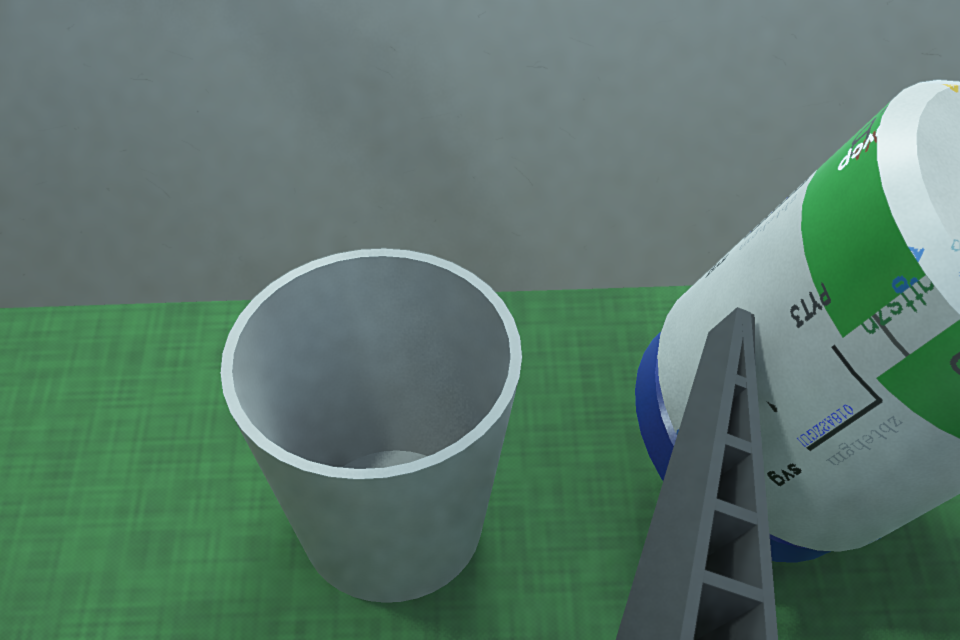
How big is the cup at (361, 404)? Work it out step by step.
Physical span ≈ 9.9 cm
Endpoints: (320, 574), (399, 250)
Apparent span = √((399 − 320)² + (574 − 250)²) = 333 px
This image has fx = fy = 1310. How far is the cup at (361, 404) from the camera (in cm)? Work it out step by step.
Distance = focal length × physical span / apparent span = 1310 × 9.9 / 333 = 38.9 cm
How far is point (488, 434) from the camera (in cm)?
33.6
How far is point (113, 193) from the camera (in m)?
0.771
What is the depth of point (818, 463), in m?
0.325
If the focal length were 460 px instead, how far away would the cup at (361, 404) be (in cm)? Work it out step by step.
Distance = focal length × physical span / apparent span = 460 × 9.9 / 333 = 13.7 cm
